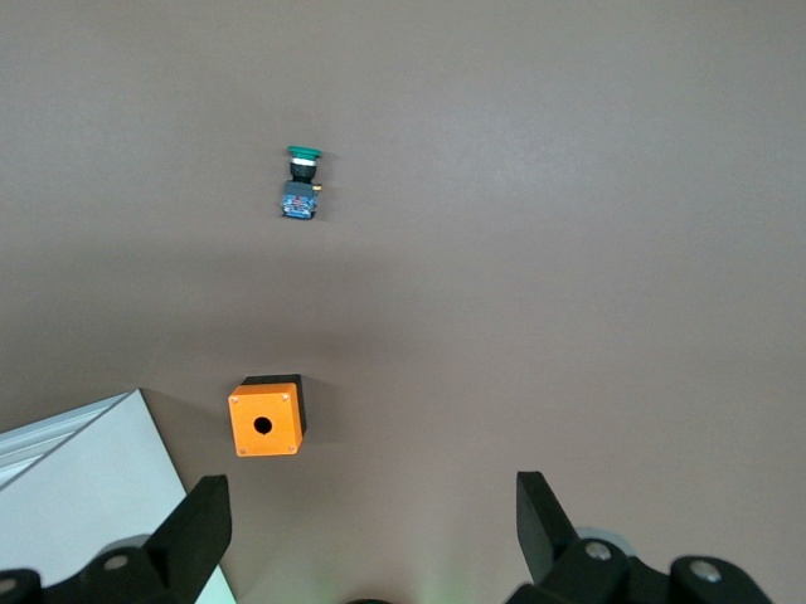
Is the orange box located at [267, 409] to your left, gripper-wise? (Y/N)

Y

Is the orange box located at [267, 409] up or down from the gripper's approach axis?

down

